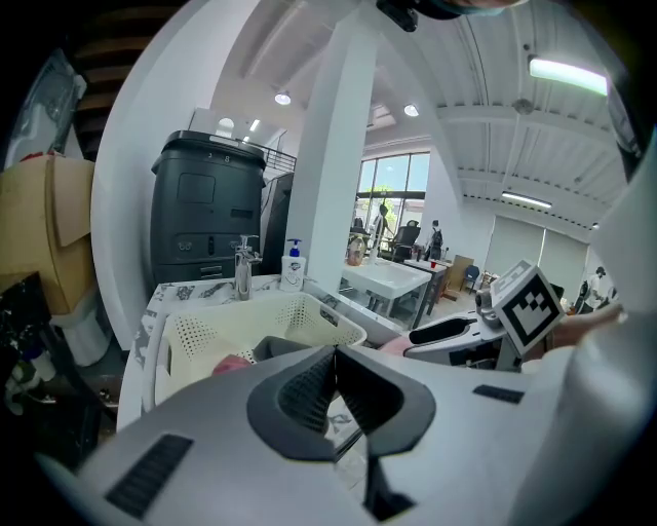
Comparing how far the spot at x=465, y=228 and the spot at x=334, y=300 are from the camera, the farther is the spot at x=465, y=228.
The spot at x=385, y=154 appears at a camera distance of 5.0 m.
For the spot at x=464, y=305 versus the spot at x=457, y=211, the deeper object is the spot at x=457, y=211.
